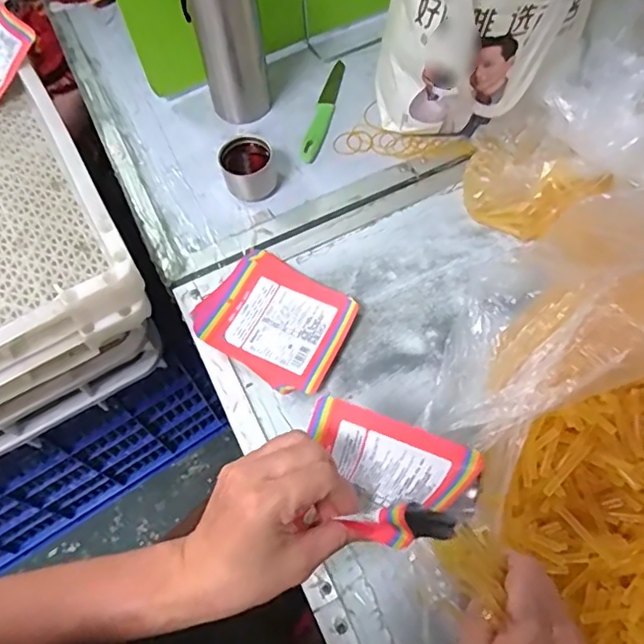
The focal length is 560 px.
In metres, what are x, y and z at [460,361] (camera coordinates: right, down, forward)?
(0.127, 0.036, 0.512)

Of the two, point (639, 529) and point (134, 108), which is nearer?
point (639, 529)

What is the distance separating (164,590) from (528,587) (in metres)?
0.215

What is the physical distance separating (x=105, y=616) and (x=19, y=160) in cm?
54.9

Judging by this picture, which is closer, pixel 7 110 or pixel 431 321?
pixel 431 321

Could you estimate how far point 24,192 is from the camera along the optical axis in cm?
65.3

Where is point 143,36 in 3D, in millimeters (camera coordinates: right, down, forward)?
(-238, -382, 746)

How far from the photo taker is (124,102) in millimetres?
742

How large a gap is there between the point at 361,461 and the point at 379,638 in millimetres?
165

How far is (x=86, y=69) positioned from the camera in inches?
30.48

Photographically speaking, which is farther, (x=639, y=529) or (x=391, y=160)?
(x=391, y=160)

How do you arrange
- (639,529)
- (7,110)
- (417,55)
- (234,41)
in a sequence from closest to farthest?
1. (639,529)
2. (417,55)
3. (234,41)
4. (7,110)

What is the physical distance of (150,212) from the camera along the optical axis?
66.8 cm

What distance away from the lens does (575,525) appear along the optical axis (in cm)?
46.0

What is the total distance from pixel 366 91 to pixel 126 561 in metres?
0.621

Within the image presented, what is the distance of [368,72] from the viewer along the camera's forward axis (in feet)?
2.467

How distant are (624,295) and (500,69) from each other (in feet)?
0.885

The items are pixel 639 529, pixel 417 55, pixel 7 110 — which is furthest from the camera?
pixel 7 110

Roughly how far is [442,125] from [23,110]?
521 mm

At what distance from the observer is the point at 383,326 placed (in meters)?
0.589

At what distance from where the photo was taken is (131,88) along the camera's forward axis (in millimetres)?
747

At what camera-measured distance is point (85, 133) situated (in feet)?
3.888

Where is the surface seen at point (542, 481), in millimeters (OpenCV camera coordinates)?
(179, 129, 453)
